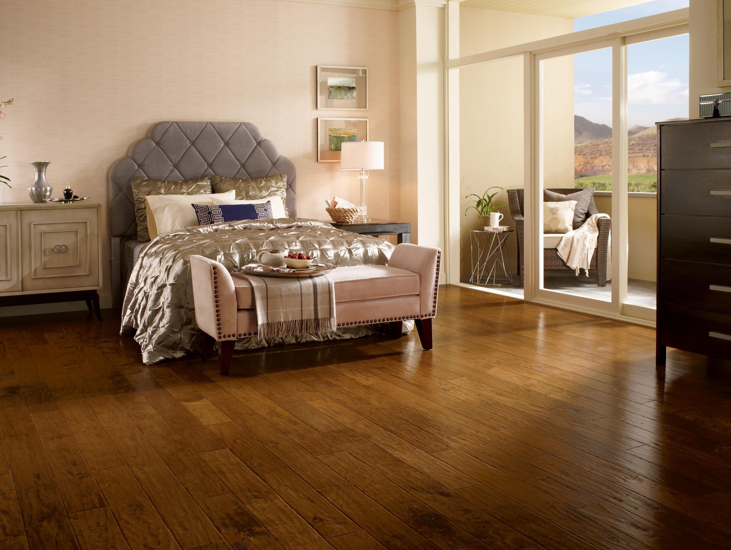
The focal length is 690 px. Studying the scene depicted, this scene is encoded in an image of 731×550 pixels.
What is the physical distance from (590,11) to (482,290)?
2630 mm

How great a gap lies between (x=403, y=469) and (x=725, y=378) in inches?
76.0

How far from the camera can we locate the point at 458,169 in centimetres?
654

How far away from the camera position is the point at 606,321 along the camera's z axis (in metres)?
4.80

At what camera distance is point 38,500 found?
2150mm

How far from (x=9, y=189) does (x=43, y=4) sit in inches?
55.4

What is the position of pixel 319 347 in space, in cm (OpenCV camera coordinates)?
(-28, 44, 424)

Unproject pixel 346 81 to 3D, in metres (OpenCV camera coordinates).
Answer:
(-0.17, -1.77, 6.33)

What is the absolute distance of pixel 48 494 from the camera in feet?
7.19

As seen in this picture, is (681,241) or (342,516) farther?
(681,241)

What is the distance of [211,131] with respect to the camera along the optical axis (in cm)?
575

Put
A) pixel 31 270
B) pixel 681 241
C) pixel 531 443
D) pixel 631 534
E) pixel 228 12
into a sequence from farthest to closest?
pixel 228 12 > pixel 31 270 > pixel 681 241 > pixel 531 443 > pixel 631 534

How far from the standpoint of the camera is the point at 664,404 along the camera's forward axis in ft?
9.80

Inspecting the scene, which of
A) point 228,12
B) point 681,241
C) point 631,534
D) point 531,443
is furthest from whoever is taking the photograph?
point 228,12

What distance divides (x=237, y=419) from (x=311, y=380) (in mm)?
643

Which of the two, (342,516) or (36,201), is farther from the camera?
(36,201)

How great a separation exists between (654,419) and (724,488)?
2.10ft

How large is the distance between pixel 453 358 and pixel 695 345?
1.23m

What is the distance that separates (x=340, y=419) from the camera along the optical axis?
2893 mm

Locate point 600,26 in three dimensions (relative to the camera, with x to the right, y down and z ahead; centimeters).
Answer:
(165, -175, 488)

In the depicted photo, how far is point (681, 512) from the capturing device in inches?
79.5

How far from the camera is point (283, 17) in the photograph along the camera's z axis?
6027 millimetres

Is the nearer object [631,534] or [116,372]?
[631,534]
